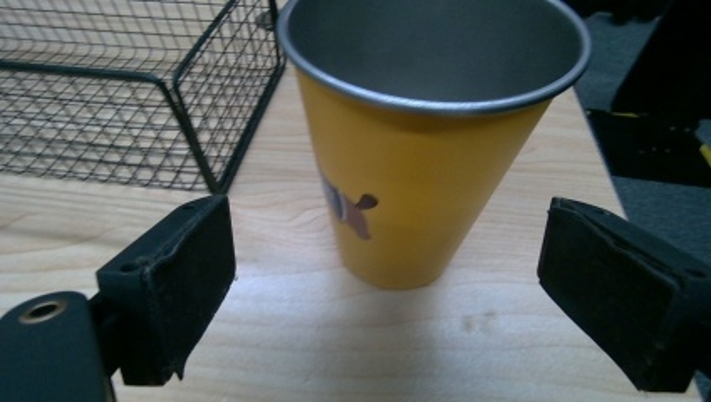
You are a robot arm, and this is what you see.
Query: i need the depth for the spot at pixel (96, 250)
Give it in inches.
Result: 7.2
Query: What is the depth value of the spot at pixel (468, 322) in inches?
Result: 6.3
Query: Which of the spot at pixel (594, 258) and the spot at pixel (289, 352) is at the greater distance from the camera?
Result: spot at pixel (289, 352)
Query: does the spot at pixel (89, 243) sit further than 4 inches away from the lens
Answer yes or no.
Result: yes
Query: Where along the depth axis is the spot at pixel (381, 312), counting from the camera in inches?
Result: 6.4
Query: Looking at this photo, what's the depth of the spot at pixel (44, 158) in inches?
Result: 8.8
